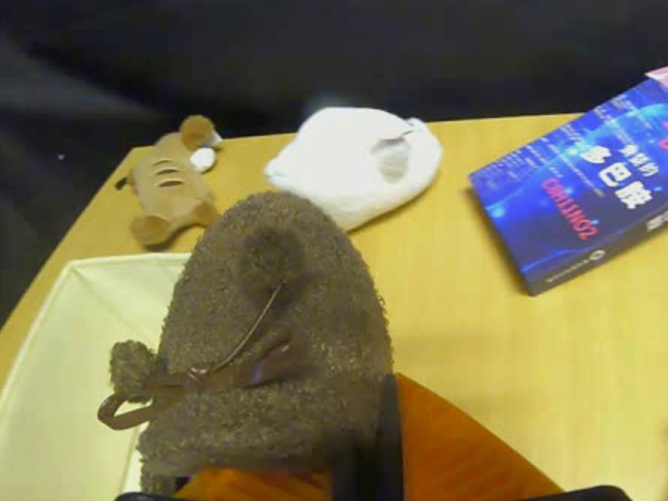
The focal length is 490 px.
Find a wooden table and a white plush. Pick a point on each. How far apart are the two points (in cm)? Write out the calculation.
Wooden table: at (601, 341), depth ≈ 38.0 cm
White plush: at (357, 163), depth ≈ 51.1 cm
Difference in the image plane ≈ 28.5 cm
Depth difference = 51.1 - 38.0 = 13.1 cm
Straight-line distance = sqrt(difference in the image plane^2 + depth difference^2) = sqrt(28.5^2 + 13.1^2) = 31.4 cm
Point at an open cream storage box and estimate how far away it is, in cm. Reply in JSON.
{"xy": [47, 417], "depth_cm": 28.3}
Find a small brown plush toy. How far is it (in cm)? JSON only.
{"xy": [169, 184], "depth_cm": 64.4}
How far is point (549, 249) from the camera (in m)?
0.424
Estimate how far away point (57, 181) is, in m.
0.977
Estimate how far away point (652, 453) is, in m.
0.281
